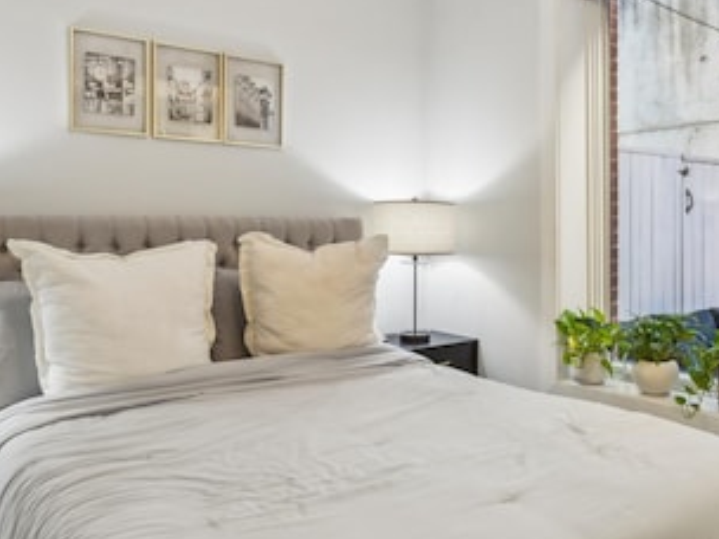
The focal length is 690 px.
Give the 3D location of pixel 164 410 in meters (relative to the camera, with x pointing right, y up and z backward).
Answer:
(-0.54, -0.39, -2.06)

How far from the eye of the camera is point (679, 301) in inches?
139

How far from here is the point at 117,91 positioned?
293 cm

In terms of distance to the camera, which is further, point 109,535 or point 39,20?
point 39,20

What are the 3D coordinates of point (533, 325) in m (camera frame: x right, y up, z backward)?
(0.82, -0.26, -3.18)

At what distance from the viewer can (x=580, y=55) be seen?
10.1 feet

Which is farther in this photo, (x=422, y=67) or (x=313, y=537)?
(x=422, y=67)

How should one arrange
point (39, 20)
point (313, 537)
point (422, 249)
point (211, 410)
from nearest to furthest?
point (313, 537) → point (211, 410) → point (39, 20) → point (422, 249)

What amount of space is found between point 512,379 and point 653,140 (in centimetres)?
146

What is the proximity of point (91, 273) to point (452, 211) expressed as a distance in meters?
1.79

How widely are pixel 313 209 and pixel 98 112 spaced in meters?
1.05

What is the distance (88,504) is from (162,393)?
753 mm

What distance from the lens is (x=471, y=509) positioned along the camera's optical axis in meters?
1.32

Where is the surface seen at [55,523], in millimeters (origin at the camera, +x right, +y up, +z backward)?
(-568, -478, -1420)

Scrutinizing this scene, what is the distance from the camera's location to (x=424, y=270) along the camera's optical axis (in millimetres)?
3804

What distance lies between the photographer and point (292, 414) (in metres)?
2.00

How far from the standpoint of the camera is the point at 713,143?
3360 mm

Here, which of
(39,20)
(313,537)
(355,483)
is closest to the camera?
(313,537)

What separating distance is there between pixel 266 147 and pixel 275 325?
106 cm

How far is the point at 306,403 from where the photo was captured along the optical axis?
2.12m

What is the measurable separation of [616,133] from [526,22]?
2.23 ft

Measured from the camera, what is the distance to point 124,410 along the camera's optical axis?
6.80 ft
